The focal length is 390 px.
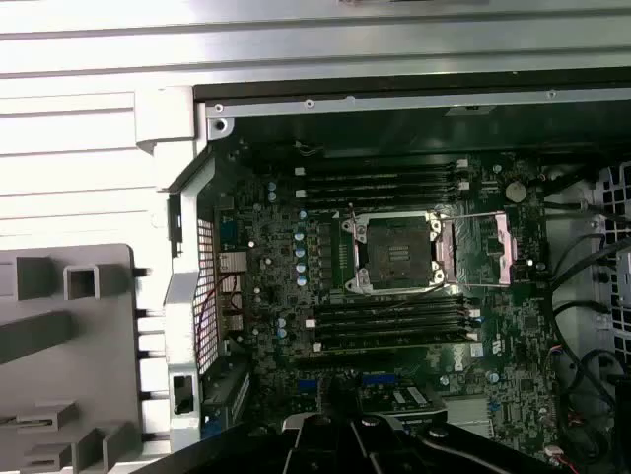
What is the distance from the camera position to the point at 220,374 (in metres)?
0.304

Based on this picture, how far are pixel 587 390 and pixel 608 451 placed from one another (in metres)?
0.053

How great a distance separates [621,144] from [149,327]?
1.583 ft

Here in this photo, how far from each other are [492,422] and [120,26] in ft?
1.717

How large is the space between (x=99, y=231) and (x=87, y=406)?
16.7cm

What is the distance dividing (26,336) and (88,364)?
68 mm

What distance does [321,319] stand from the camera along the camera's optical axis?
1.173 ft

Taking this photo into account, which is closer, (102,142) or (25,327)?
(25,327)

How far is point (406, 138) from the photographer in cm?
30.6

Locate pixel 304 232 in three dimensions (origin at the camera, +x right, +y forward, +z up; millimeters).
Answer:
(-9, 361, 9)

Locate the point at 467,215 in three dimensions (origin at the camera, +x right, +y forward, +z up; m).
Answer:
(0.143, 0.364, 0.025)

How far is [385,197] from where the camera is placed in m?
0.364

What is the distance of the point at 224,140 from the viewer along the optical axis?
0.727 feet

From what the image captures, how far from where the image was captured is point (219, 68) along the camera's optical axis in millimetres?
383

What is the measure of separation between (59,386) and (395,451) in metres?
0.390

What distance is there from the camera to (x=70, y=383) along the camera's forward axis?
368 mm

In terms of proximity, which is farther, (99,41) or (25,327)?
(99,41)

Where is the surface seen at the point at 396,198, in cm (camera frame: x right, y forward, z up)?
(7.7, 36.4, 4.0)

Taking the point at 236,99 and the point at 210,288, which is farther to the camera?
the point at 210,288

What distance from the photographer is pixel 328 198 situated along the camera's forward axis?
1.190ft

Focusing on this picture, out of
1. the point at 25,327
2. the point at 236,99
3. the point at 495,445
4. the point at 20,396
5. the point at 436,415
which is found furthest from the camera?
the point at 20,396

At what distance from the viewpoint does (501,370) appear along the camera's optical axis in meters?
0.364

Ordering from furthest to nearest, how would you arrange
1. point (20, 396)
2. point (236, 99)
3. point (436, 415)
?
point (20, 396) → point (436, 415) → point (236, 99)
